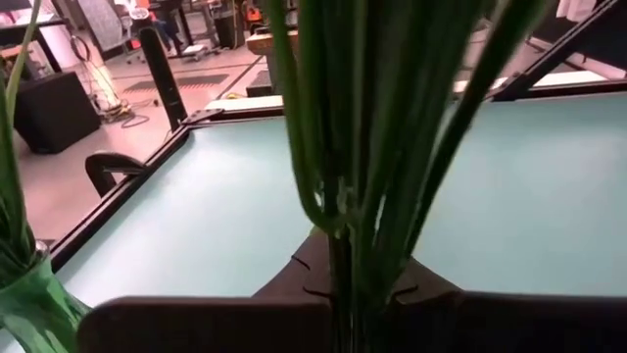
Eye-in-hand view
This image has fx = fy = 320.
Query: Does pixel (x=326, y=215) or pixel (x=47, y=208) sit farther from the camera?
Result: Pixel (x=47, y=208).
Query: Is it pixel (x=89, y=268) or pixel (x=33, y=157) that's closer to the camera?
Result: Pixel (x=89, y=268).
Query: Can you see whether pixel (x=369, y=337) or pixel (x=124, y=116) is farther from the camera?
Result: Pixel (x=124, y=116).
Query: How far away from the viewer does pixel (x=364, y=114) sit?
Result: 61 millimeters.
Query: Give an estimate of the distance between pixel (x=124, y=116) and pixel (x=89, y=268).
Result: 3687 millimeters.
